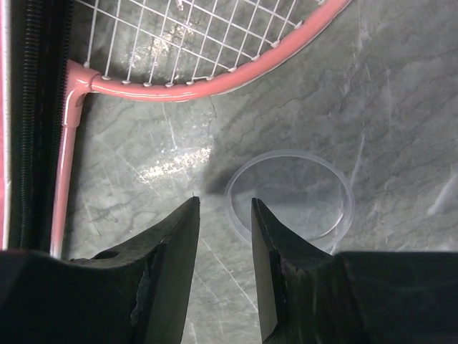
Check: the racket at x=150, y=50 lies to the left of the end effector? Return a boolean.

true

